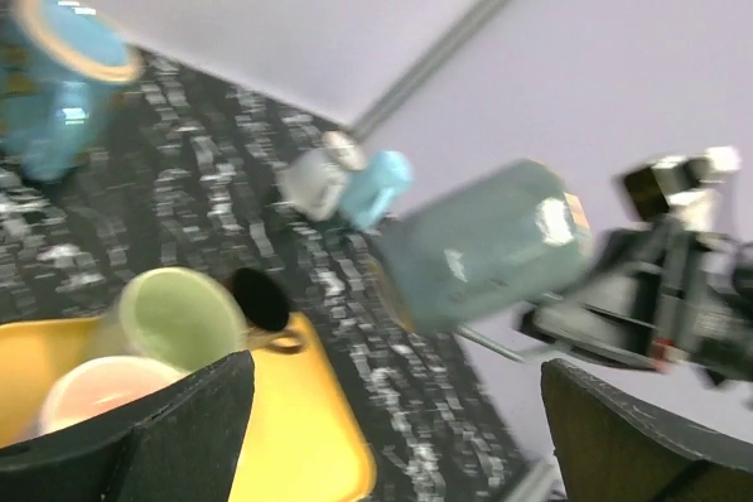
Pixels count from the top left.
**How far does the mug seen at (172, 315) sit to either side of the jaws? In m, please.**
0.183 meters left

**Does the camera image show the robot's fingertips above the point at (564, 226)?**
No

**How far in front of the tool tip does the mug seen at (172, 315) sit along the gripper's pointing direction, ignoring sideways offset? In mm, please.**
161 millimeters

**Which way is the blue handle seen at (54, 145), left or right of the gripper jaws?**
Left

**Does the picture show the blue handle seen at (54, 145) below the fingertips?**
No

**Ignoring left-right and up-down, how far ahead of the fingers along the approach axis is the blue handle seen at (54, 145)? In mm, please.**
254 millimeters

